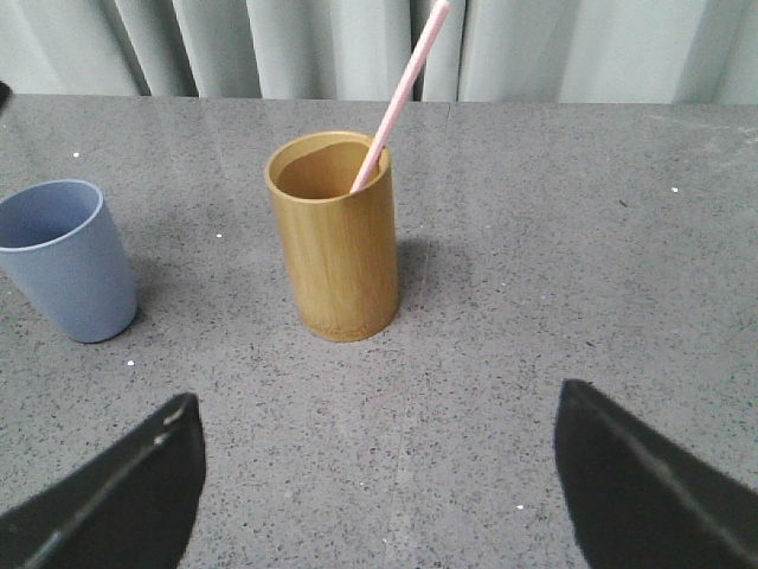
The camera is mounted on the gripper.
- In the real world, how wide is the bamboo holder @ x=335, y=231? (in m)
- About 0.074 metres.
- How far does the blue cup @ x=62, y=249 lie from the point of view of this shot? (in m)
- About 0.369 metres.
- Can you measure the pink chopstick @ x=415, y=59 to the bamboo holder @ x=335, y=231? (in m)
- About 0.110 metres.
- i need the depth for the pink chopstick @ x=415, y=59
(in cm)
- About 34.2 centimetres.
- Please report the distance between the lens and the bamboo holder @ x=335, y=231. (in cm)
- About 34.8 centimetres.
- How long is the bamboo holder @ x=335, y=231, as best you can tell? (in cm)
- About 14.7 centimetres.
